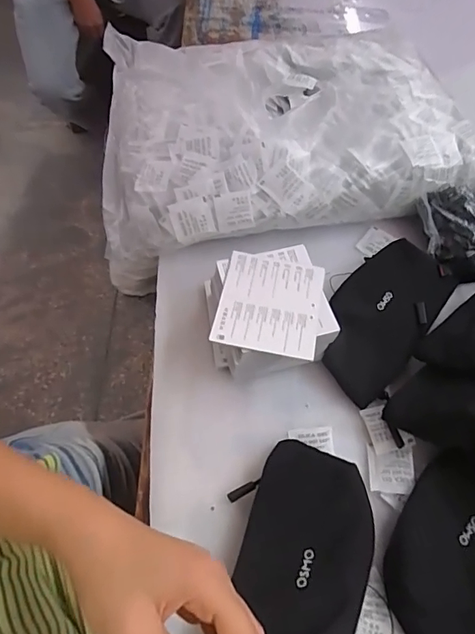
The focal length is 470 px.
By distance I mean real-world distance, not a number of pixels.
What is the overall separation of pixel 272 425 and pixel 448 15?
37.45 inches

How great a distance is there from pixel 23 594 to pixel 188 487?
0.134m

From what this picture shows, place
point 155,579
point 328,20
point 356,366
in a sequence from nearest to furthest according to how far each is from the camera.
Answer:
point 155,579 → point 356,366 → point 328,20

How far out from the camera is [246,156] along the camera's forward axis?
49.3 centimetres

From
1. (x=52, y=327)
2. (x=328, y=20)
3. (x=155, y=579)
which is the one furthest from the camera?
(x=52, y=327)

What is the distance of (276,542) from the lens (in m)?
0.362

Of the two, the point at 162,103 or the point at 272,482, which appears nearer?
the point at 272,482

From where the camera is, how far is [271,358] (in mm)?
409

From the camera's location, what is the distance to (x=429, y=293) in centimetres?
48.0

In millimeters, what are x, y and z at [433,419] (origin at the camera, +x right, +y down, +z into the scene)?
(165, 86, 397)

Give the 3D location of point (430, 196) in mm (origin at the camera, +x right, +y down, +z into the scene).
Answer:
(220, -137, 514)

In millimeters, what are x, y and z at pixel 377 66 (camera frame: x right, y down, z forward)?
(190, -341, 601)

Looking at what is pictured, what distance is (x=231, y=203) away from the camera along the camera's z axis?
1.621 feet

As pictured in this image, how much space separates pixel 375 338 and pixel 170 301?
216 mm

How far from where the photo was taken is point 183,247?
1.721ft

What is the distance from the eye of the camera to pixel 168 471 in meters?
0.419

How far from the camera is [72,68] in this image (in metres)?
1.335

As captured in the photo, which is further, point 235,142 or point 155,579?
point 235,142

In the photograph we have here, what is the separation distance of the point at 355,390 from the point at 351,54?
460mm

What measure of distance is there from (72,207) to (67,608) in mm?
1520

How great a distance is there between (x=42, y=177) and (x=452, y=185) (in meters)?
1.622

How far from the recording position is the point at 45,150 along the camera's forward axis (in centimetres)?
175.6
